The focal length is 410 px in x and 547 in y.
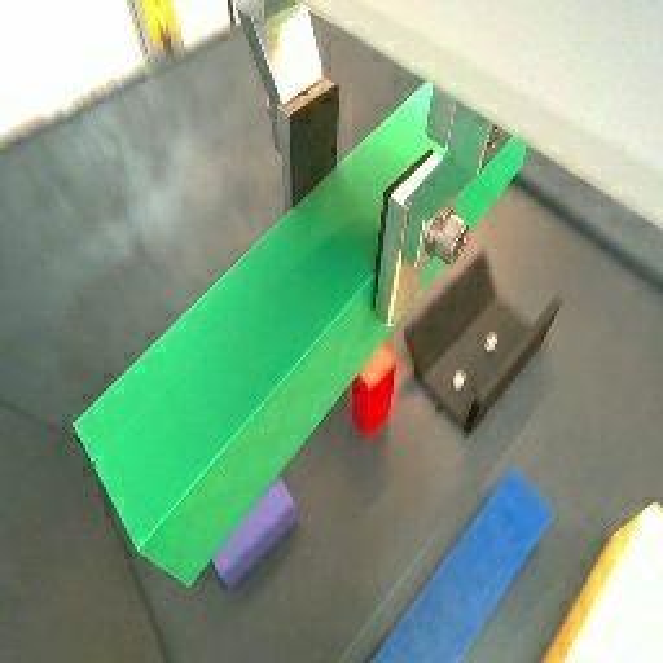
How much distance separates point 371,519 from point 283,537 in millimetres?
74

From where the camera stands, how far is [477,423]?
1.195ft

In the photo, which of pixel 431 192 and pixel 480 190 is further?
pixel 480 190

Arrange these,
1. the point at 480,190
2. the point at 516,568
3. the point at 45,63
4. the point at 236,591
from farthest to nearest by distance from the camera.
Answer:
1. the point at 45,63
2. the point at 236,591
3. the point at 516,568
4. the point at 480,190

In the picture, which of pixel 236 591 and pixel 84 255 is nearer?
pixel 236 591

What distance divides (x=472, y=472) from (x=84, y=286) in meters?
0.376

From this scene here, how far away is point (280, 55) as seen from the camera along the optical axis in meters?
0.122

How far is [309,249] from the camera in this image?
0.434 ft

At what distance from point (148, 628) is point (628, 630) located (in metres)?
0.324

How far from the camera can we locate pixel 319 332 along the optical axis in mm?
119

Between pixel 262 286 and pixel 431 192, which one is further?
pixel 262 286

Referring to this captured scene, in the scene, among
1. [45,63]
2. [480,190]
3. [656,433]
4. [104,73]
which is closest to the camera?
[480,190]

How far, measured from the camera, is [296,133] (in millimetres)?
131

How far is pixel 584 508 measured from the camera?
0.333 meters

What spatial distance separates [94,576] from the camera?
30.1cm

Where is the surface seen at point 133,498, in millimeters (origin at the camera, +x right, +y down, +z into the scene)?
(-47, 31, 100)

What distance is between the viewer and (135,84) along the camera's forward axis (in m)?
0.394

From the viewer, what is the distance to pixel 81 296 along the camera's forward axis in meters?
0.376

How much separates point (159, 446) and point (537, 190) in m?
0.531

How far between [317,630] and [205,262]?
280 millimetres

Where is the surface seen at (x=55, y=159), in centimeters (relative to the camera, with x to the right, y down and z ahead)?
(-24.1, -11.8, 36.1)

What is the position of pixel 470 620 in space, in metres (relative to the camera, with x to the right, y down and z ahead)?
(0.098, 0.143, 0.268)

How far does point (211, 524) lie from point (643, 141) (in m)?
0.111
